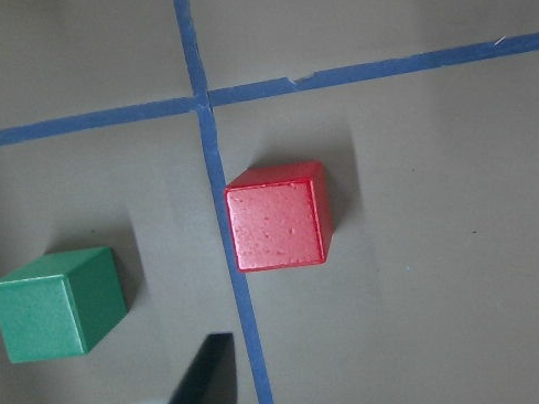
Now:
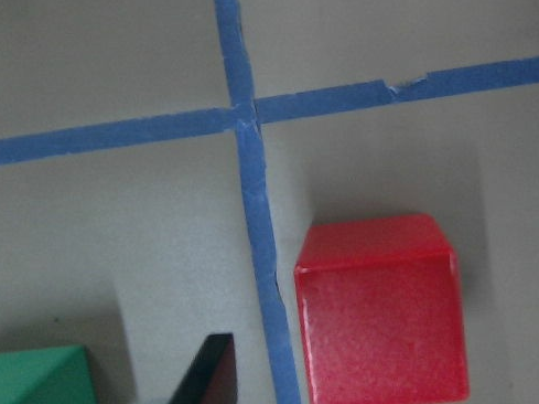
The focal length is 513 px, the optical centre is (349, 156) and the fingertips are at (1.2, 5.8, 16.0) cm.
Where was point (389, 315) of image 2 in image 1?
[279, 214]
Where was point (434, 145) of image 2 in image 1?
[321, 117]
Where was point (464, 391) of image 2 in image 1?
[323, 257]
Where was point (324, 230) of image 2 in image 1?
[252, 171]
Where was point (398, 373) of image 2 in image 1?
[285, 247]
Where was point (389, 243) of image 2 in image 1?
[284, 175]
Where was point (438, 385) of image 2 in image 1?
[308, 253]
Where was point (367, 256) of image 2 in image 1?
[267, 181]
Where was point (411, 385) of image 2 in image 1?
[292, 254]
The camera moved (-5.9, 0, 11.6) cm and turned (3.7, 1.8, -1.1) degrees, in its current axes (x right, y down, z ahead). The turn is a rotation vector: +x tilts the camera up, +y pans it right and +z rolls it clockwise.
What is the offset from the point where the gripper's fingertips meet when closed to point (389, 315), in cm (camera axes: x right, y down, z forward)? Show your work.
Same point in image 1: (279, 214)
Lens distortion: small
With the camera's turn undone = (279, 214) rotated by (-3.7, -1.8, 1.1) degrees = (260, 247)
Shift in x = 260 - 389 = -129 px
Pixels from centre = 260 - 349 = -89 px
Depth = (focal length * move right - pixels from centre * move ahead) / shift = (513 * (-5.9) - (-89) * 11.6) / (-129) = (-3026.7 - (-1032.4)) / (-129) = -1994.3 / (-129) = 15.5 cm
Right of the camera = (x - centre x) * depth / focal length = (389 - 349) * 15.5 / 513 = 1.2 cm
Down from the camera = (y - centre y) * depth / focal length = (315 - 156) * 15.5 / 513 = 4.8 cm
Offset = (right, down, depth) - fingertips = (1.2, 4.8, 15.5) - (1.2, 5.8, 16.0) = (0.0, -1.0, -0.5) cm
Between the fingers? maybe
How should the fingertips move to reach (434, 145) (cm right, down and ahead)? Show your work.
Same point in image 1: (321, 117)
Lens distortion: small
With the camera's turn undone = (321, 117) rotated by (-3.7, -1.8, 1.1) degrees = (305, 149)
Shift in x = 305 - 434 = -129 px
Pixels from centre = 305 - 349 = -44 px
Depth = (focal length * move right - pixels from centre * move ahead) / shift = (513 * (-5.9) - (-44) * 11.6) / (-129) = (-3026.7 - (-510.4)) / (-129) = -2516.3 / (-129) = 19.5 cm
Right of the camera = (x - centre x) * depth / focal length = (434 - 349) * 19.5 / 513 = 3.2 cm
Down from the camera = (y - centre y) * depth / focal length = (145 - 156) * 19.5 / 513 = -0.4 cm
Offset = (right, down, depth) - fingertips = (3.2, -0.4, 19.5) - (1.2, 5.8, 16.0) = (2.0, -6.2, 3.5) cm
Between the fingers? no
